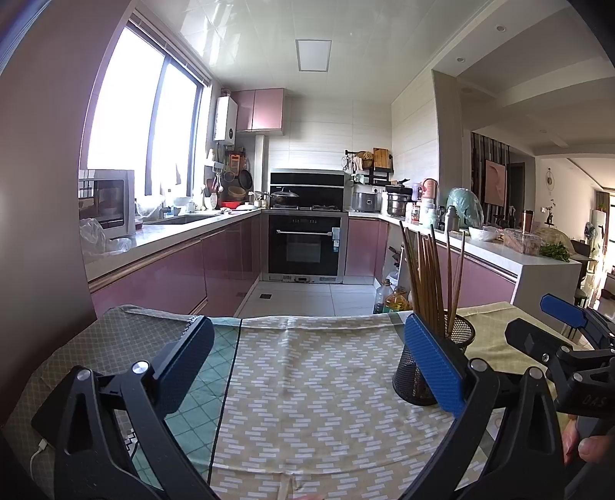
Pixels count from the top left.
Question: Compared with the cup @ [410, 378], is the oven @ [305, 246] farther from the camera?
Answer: yes

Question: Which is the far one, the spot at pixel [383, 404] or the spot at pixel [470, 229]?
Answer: spot at pixel [470, 229]

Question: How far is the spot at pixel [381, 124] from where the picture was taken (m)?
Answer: 2.67

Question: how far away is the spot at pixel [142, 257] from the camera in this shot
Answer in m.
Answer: 0.60

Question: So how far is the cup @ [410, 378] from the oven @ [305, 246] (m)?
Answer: 2.26

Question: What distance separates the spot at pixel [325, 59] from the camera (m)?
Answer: 1.67

